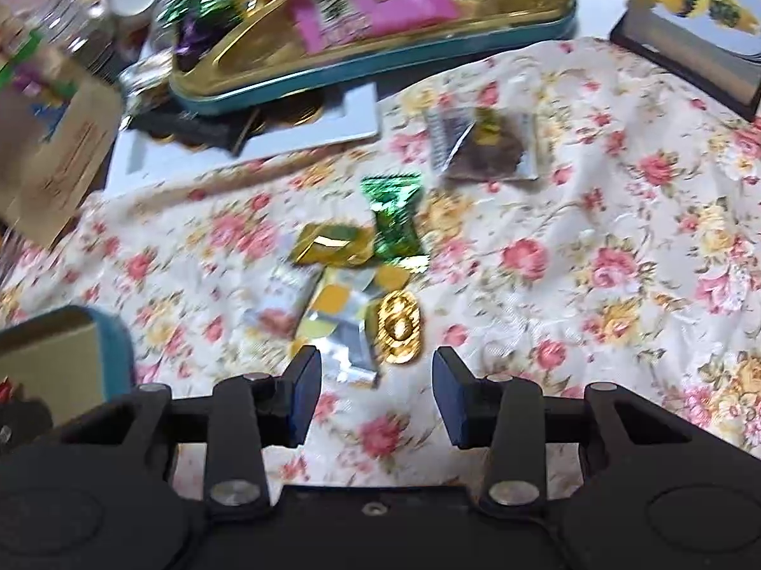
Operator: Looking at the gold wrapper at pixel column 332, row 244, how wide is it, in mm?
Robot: Probably around 25 mm.
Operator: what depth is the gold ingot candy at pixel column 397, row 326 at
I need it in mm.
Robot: Around 248 mm.
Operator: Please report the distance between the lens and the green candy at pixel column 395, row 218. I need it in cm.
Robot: Close to 26.0 cm.
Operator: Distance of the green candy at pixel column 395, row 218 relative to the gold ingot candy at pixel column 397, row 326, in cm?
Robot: They're about 5.9 cm apart.
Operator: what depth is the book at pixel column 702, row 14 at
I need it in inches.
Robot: It's 9.8 in away.
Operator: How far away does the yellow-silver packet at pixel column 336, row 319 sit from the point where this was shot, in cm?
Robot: Looks like 25.3 cm.
